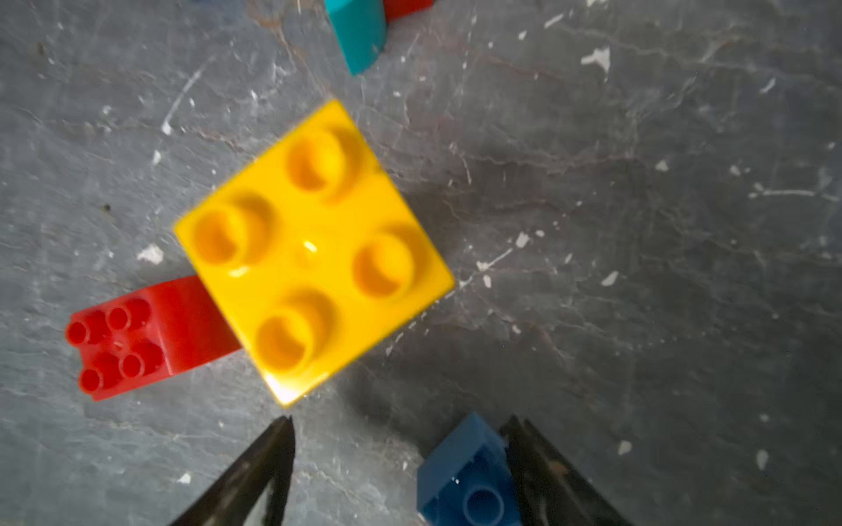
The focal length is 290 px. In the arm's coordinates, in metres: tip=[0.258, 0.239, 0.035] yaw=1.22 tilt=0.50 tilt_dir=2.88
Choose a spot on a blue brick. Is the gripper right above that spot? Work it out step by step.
Blue brick: at (460, 478)
Going straight down, the gripper lands at: (410, 400)
Offset right in the image ≈ 0.017 m
Offset up in the image ≈ -0.014 m
Image right, in the arm's axes = (cos(yaw), sin(yaw)) = (cos(1.22), sin(1.22)) = (0.344, 0.939)
Image up, in the arm's axes = (-sin(yaw), cos(yaw)) = (-0.939, 0.344)
Move = offset right × image right + offset up × image up = 0.017 × (0.344, 0.939) + (-0.014) × (-0.939, 0.344) = (0.019, 0.011) m
Goal = tip + move = (0.258, 0.239) + (0.019, 0.011) = (0.277, 0.250) m
Distance to move = √(0.019² + 0.011²) = 0.022 m
Lined up (within 0.02 m)? 0.022 ≥ 0.02, so no
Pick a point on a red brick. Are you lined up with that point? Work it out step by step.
Red brick: at (137, 342)
Going straight down, the gripper lands at: (410, 400)
Offset right in the image ≈ -0.098 m
Offset up in the image ≈ 0.023 m
Image right, in the arm's axes = (cos(yaw), sin(yaw)) = (cos(1.22), sin(1.22)) = (0.344, 0.939)
Image up, in the arm's axes = (-sin(yaw), cos(yaw)) = (-0.939, 0.344)
Move = offset right × image right + offset up × image up = -0.098 × (0.344, 0.939) + 0.023 × (-0.939, 0.344) = (-0.055, -0.084) m
Goal = tip + move = (0.258, 0.239) + (-0.055, -0.084) = (0.203, 0.155) m
Distance to move = √((-0.055)² + (-0.084)²) = 0.100 m
Lined up (within 0.02 m)? 0.100 ≥ 0.02, so no
